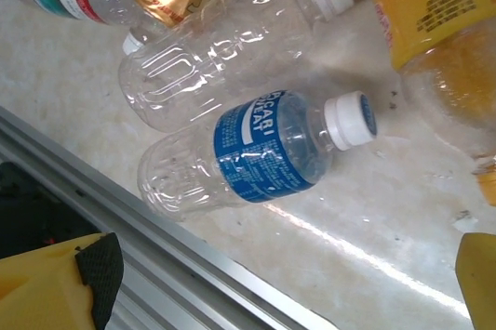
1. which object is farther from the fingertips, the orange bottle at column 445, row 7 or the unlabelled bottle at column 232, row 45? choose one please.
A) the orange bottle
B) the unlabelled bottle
B
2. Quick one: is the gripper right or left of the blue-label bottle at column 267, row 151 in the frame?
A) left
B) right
B
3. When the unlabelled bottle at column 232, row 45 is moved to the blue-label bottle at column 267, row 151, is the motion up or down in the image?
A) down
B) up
A
